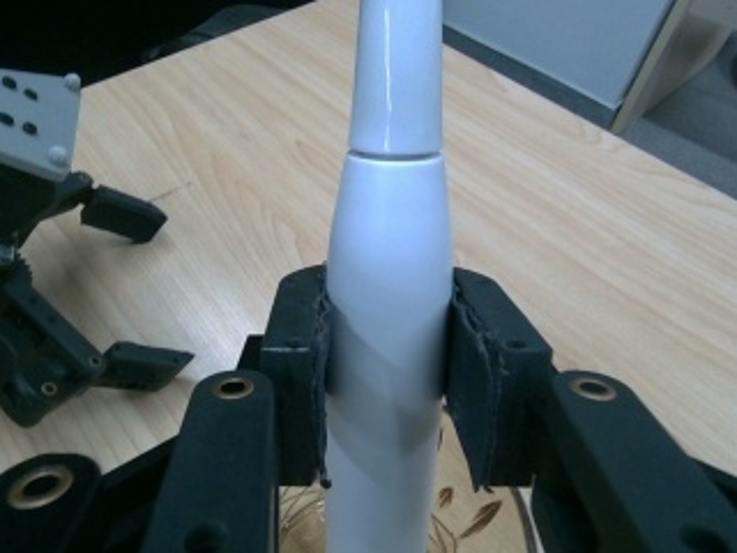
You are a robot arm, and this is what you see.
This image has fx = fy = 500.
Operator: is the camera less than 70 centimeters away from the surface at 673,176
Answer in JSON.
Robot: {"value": true}
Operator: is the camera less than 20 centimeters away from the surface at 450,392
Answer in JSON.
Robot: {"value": true}
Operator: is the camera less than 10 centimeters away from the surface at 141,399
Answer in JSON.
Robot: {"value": false}
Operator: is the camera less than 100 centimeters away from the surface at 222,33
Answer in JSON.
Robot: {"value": false}
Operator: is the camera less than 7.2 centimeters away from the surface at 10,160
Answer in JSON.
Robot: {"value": false}
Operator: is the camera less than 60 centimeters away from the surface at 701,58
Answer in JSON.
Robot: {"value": false}
